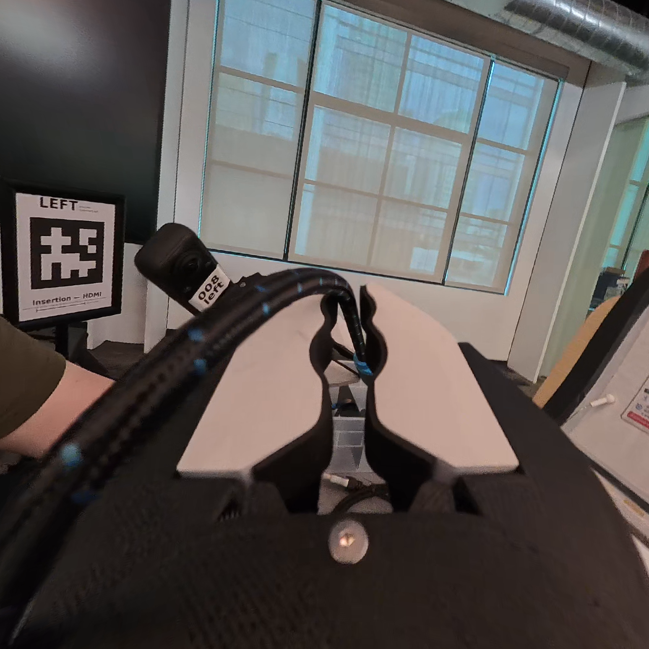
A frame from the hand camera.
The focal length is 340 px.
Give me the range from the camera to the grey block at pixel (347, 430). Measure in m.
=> 0.5 metres.
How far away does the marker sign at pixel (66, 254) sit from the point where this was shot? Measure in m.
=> 0.8 metres.
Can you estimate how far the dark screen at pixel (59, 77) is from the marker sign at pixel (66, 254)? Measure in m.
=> 0.9 metres.
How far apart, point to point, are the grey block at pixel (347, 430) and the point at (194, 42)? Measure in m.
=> 3.1 metres.
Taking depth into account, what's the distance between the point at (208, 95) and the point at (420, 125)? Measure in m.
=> 1.7 metres.
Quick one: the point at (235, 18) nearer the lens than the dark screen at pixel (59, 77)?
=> No.
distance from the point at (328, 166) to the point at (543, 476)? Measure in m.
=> 3.1 metres.
